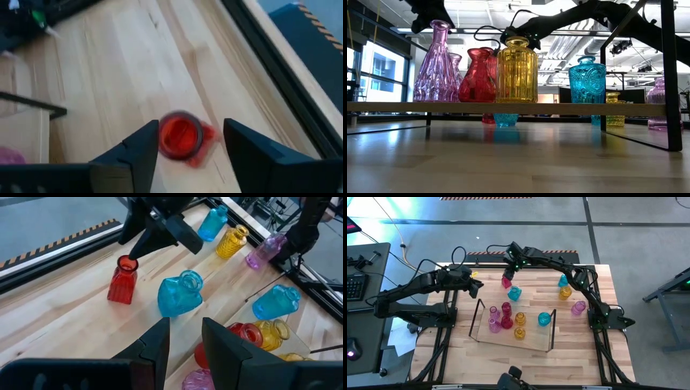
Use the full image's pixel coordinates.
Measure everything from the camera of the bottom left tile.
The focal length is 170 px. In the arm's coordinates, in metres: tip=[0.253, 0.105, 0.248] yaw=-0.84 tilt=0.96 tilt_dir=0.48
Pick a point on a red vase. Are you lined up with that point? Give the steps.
Red vase: at (122, 280)
Going straight down, the gripper lands at: (131, 377)
Gap right in the picture ≈ -0.047 m
Gap up in the picture ≈ 0.152 m
Picture right, in the arm's axes = (cos(yaw), sin(yaw)) = (cos(-0.84), sin(-0.84)) = (0.667, -0.745)
Picture up, in the arm's axes = (-sin(yaw), cos(yaw)) = (0.745, 0.667)
Move = gap right × picture right + gap up × picture up = -0.047 × (0.667, -0.745) + 0.152 × (0.745, 0.667) = (0.082, 0.136) m
Target = tip + move = (0.253, 0.105) + (0.082, 0.136) = (0.335, 0.241) m
Length of the move = √(0.082² + 0.136²) = 0.159 m
Lined up (within 0.02 m)? 0.159 ≥ 0.02, so no
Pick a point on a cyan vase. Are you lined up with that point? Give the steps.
Cyan vase: at (180, 293)
Going straight down, the gripper lands at: (131, 377)
Gap right in the picture ≈ 0.057 m
Gap up in the picture ≈ 0.131 m
Picture right, in the arm's axes = (cos(yaw), sin(yaw)) = (cos(-0.84), sin(-0.84)) = (0.667, -0.745)
Picture up, in the arm's axes = (-sin(yaw), cos(yaw)) = (0.745, 0.667)
Move = gap right × picture right + gap up × picture up = 0.057 × (0.667, -0.745) + 0.131 × (0.745, 0.667) = (0.136, 0.045) m
Target = tip + move = (0.253, 0.105) + (0.136, 0.045) = (0.389, 0.150) m
Length of the move = √(0.136² + 0.045²) = 0.143 m
Lined up (within 0.02 m)? 0.143 ≥ 0.02, so no
